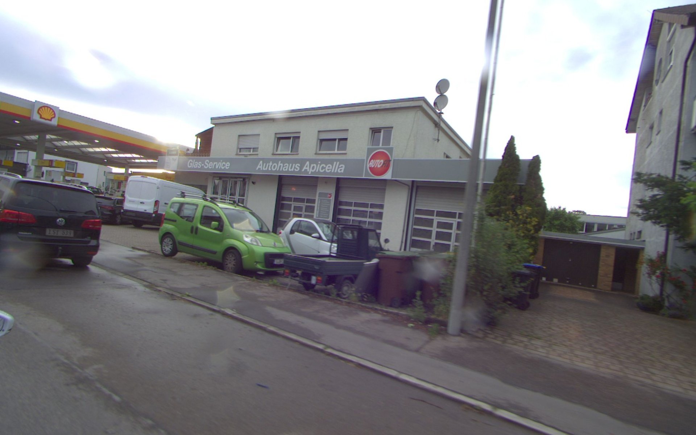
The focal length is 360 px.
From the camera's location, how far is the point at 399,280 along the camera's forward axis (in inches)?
283

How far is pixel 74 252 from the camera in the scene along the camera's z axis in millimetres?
6820

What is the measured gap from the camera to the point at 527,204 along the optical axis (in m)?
12.9

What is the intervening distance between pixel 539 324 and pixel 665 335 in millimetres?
3324

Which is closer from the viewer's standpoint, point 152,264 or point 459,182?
point 152,264

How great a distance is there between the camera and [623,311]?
11340 millimetres

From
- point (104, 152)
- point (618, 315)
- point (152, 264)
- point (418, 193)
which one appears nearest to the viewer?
point (152, 264)

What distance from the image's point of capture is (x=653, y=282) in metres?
14.2

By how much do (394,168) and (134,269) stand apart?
450 inches

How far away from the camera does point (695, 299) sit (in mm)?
11316

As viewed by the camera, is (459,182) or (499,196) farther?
(459,182)

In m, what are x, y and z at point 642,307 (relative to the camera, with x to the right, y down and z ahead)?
(10.46, 2.76, 12.77)

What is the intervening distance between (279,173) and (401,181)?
7.13m

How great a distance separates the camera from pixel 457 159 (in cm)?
1495

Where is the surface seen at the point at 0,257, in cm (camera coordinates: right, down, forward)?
(-620, 52, 634)

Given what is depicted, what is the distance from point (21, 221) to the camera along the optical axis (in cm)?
580

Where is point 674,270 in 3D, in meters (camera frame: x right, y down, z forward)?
(10.73, 1.39, 11.81)

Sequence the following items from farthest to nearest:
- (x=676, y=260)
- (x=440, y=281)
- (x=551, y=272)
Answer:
(x=551, y=272)
(x=676, y=260)
(x=440, y=281)

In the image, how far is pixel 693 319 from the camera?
1131cm

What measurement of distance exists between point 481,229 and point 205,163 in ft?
68.2

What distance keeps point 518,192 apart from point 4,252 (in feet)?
45.8

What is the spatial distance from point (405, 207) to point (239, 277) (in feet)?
33.4

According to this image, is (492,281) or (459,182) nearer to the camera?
(492,281)
